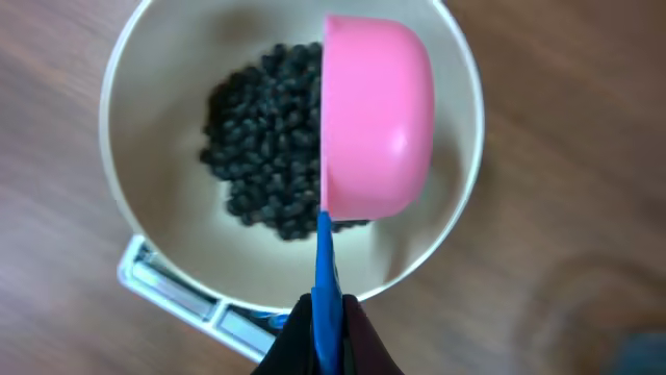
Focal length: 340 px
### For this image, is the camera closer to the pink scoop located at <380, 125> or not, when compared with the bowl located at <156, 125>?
Yes.

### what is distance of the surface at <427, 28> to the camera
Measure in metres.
0.155 m.

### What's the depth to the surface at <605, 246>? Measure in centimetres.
24.9 cm.

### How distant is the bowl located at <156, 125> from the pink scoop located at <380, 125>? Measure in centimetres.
12.6 cm.

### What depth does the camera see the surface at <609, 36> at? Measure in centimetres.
24.6 cm.

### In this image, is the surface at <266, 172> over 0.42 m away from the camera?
No.

